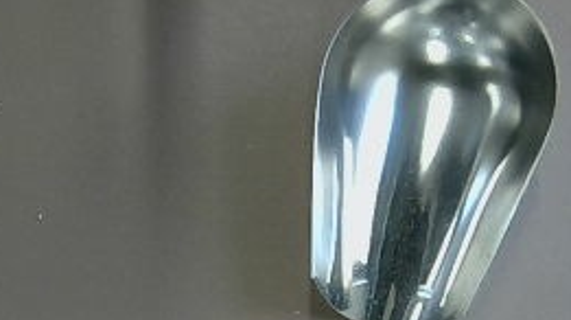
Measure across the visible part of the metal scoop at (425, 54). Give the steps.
Actual size ~ 9.1 cm
Opposite edges: (330, 46), (555, 65)
Apparent size = sqrt((555 - 330)**2 + (65 - 46)**2) = 226 px
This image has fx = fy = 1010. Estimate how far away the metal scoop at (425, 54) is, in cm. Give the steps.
Distance = focal length * actual size / apparent size = 1010 * 9.1 / 226 = 40.7 cm
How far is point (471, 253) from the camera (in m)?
0.425
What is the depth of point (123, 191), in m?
0.451
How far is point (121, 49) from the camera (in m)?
0.457
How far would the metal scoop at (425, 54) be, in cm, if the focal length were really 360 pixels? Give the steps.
Distance = focal length * actual size / apparent size = 360 * 9.1 / 226 = 14.5 cm
